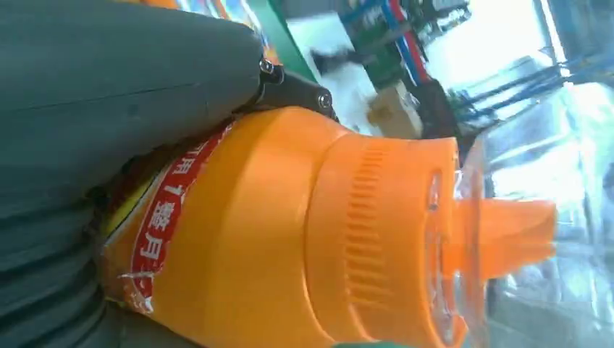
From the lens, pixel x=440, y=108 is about 1.73 metres away.
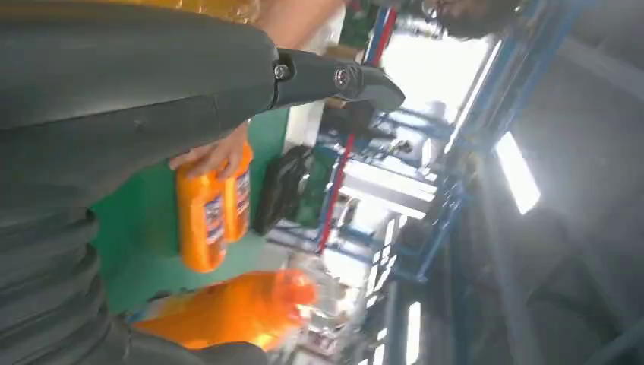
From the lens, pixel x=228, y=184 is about 0.61 metres away.
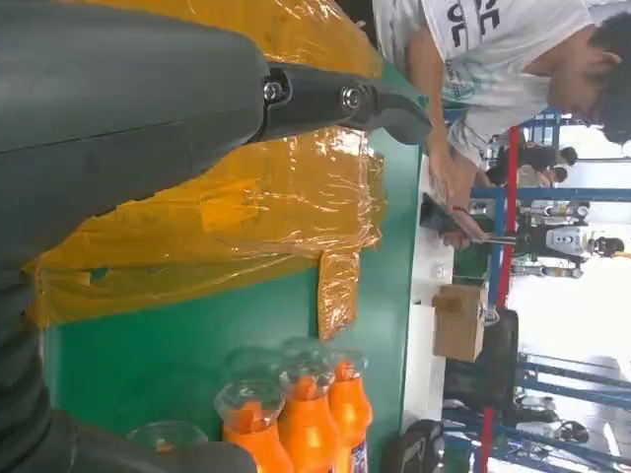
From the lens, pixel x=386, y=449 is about 0.84 metres away.
